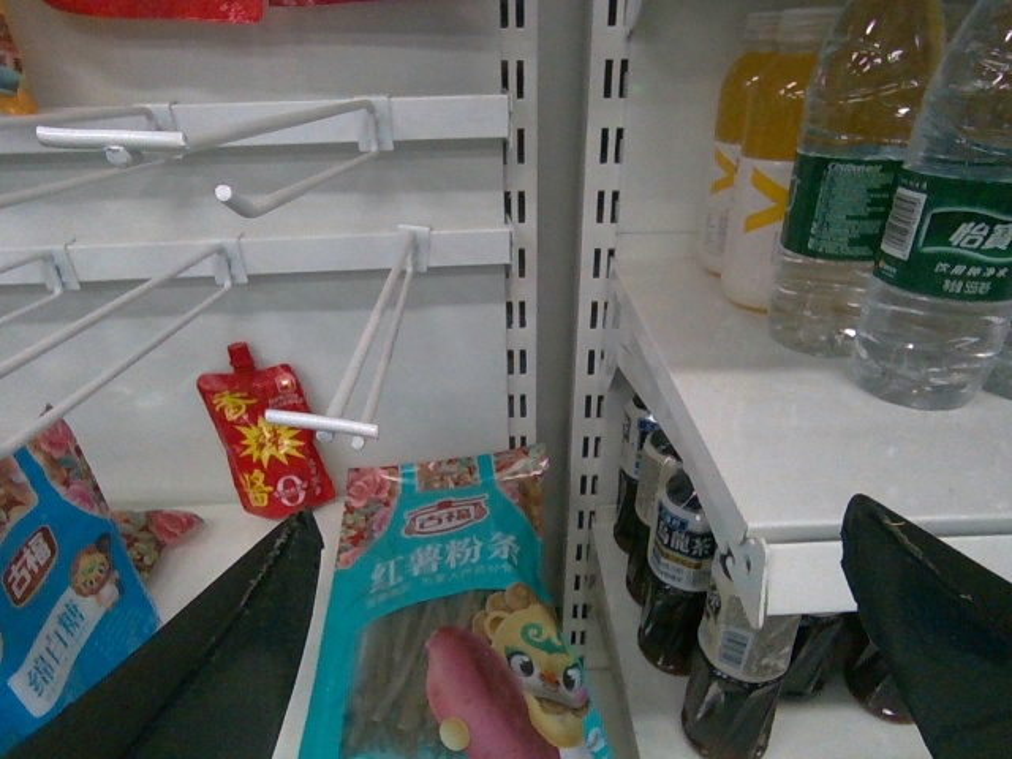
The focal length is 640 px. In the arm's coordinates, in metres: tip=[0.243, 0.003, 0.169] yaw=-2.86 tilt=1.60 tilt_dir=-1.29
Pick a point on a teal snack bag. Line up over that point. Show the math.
Teal snack bag: pixel (448, 660)
Where the gripper would land: below the image
Offset right in the image ≈ -0.059 m
Offset up in the image ≈ 0.207 m
Image right, in the arm's axes = (cos(yaw), sin(yaw)) = (cos(-2.86), sin(-2.86)) = (-0.961, -0.278)
Image up, in the arm's axes = (-sin(yaw), cos(yaw)) = (0.278, -0.961)
Move = offset right × image right + offset up × image up = -0.059 × (-0.961, -0.278) + 0.207 × (0.278, -0.961) = (0.114, -0.183) m
Goal = tip + move = (0.243, 0.003) + (0.114, -0.183) = (0.357, -0.180) m
Length of the move = √(0.114² + (-0.183)²) = 0.216 m
Lined up before the move (within 0.02 m)? 0.216 ≥ 0.02, so no
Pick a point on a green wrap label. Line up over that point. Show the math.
Green wrap label: pixel (946, 241)
Where the gripper would land: below the image
Offset right in the image ≈ 0.185 m
Offset up in the image ≈ 0.208 m
Image right, in the arm's axes = (cos(yaw), sin(yaw)) = (cos(-2.86), sin(-2.86)) = (-0.961, -0.278)
Image up, in the arm's axes = (-sin(yaw), cos(yaw)) = (0.278, -0.961)
Move = offset right × image right + offset up × image up = 0.185 × (-0.961, -0.278) + 0.208 × (0.278, -0.961) = (-0.120, -0.251) m
Goal = tip + move = (0.243, 0.003) + (-0.120, -0.251) = (0.123, -0.248) m
Length of the move = √((-0.120)² + (-0.251)²) = 0.278 m
Lined up before the move (within 0.02 m)? 0.278 ≥ 0.02, so no
